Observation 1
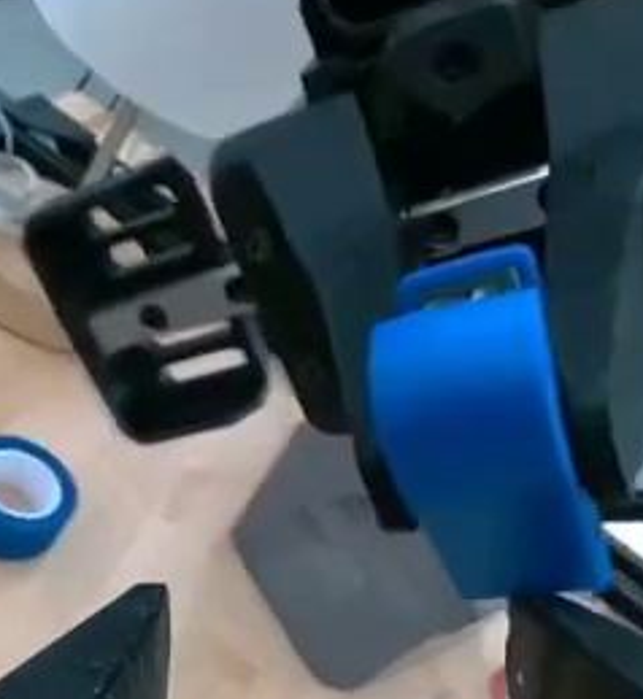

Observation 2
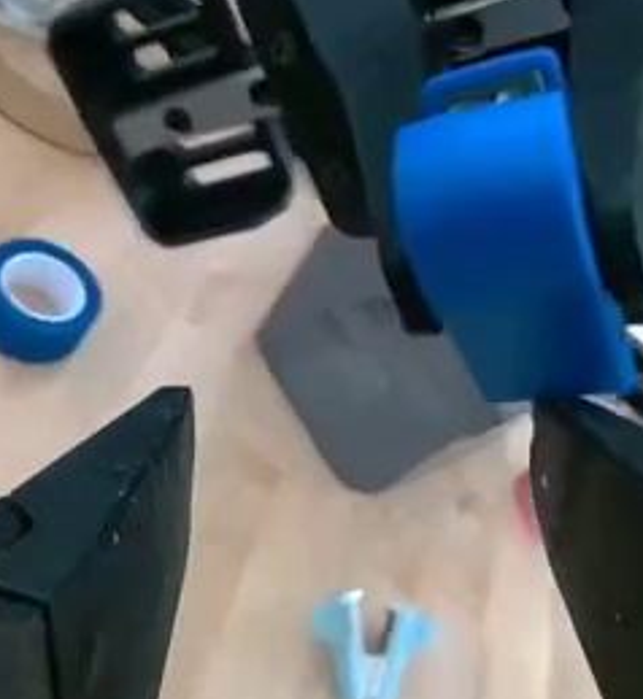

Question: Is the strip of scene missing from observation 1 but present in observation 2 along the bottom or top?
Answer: bottom

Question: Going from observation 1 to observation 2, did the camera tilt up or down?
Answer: down

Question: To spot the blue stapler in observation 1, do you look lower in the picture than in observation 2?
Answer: yes

